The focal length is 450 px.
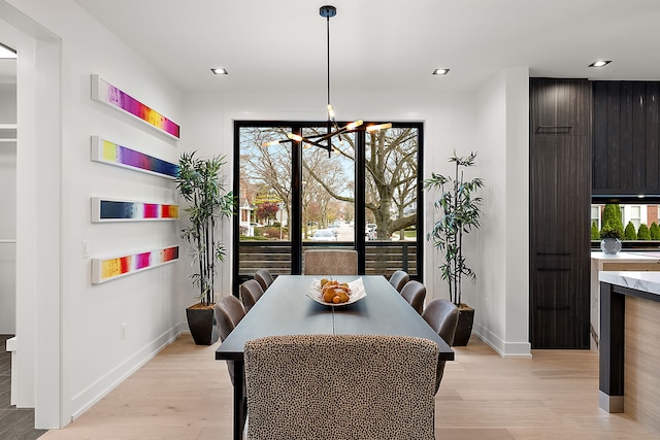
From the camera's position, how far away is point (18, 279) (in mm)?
3029

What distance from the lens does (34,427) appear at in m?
2.71

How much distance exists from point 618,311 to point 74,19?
397cm

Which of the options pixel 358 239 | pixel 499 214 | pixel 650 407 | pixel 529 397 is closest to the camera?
pixel 650 407

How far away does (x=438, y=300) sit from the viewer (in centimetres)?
265

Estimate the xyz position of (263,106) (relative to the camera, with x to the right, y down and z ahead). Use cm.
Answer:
(-73, -125, 500)

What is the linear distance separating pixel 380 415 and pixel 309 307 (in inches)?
48.9

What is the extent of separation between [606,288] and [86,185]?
3.51 metres

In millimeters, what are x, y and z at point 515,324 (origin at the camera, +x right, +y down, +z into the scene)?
(1708, 961, 4180)

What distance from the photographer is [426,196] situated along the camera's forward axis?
4.99 metres

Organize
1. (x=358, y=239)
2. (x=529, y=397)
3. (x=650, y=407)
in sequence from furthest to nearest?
1. (x=358, y=239)
2. (x=529, y=397)
3. (x=650, y=407)

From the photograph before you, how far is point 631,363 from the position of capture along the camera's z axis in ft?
9.30

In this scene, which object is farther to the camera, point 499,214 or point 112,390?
point 499,214

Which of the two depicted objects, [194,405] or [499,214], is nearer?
[194,405]

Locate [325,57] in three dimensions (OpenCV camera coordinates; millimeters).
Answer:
(-40, -1398, 3887)

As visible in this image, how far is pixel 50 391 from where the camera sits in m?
2.71

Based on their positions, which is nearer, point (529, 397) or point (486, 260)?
point (529, 397)

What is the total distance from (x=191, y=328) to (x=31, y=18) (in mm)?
2934

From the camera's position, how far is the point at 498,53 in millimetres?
3801

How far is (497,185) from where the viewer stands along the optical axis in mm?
4348

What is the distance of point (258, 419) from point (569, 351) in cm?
386

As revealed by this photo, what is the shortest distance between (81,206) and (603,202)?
494cm

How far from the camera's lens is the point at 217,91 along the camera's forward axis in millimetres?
4961
